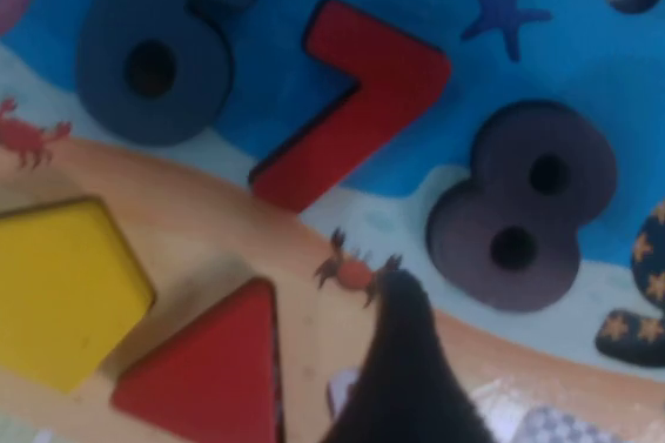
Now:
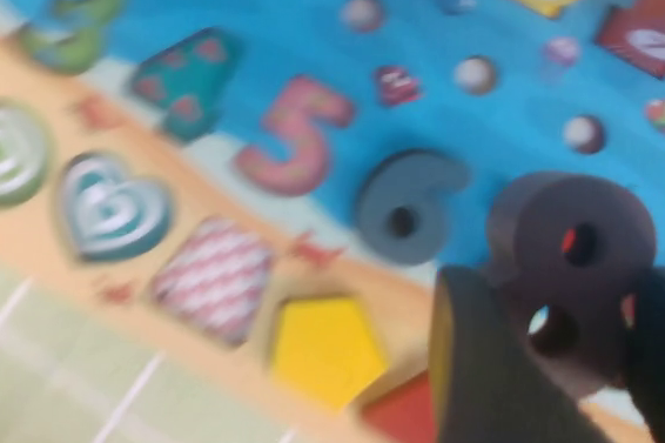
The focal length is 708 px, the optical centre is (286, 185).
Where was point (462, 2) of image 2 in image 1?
out of view
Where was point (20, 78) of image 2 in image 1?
out of view
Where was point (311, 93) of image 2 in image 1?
out of view
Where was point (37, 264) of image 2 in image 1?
out of view
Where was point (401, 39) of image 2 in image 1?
out of view
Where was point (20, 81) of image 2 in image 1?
out of view
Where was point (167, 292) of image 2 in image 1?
out of view
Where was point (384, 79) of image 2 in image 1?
out of view
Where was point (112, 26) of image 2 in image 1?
out of view
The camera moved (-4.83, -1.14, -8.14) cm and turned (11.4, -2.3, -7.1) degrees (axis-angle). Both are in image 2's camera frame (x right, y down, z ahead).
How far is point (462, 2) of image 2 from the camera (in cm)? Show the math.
In image 1: out of view, so can't triangulate
Estimated depth ~ 23.0 cm
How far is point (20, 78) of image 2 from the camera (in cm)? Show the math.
In image 1: out of view, so can't triangulate
Estimated depth ~ 23.8 cm
